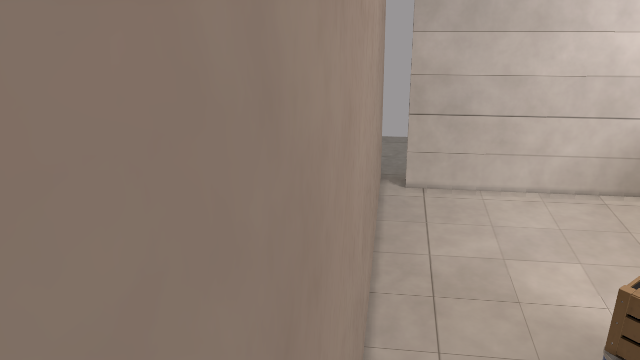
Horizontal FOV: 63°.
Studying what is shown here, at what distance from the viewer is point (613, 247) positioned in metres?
2.359

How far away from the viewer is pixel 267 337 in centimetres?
33.0

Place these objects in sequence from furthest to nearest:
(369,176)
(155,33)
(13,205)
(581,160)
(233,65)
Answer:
1. (581,160)
2. (369,176)
3. (233,65)
4. (155,33)
5. (13,205)

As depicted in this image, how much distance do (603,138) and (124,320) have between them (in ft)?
10.037

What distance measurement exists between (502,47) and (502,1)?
0.225m

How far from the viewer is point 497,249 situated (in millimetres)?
2360

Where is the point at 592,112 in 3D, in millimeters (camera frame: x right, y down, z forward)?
(1427, -354, 2723)

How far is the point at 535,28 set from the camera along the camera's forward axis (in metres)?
2.609

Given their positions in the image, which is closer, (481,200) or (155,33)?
(155,33)

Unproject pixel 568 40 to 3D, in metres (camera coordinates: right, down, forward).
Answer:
(1.247, -0.700, 2.608)

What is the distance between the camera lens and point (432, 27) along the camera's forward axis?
267.7 centimetres

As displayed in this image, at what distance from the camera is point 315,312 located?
54.5cm

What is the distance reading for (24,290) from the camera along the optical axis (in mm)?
108

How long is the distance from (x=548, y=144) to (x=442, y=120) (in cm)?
58.4

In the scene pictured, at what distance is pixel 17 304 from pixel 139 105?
0.067 metres

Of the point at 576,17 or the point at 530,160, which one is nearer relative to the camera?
the point at 576,17

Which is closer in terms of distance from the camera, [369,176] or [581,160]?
[369,176]

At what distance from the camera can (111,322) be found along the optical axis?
0.143 meters

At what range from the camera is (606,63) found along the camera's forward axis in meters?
2.623

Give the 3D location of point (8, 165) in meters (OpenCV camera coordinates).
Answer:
(-0.061, -0.003, 0.102)

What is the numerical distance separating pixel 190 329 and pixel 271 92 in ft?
0.527

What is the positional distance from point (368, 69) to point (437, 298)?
1.049 meters

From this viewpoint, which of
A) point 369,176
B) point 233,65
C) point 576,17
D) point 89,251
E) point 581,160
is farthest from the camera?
point 581,160
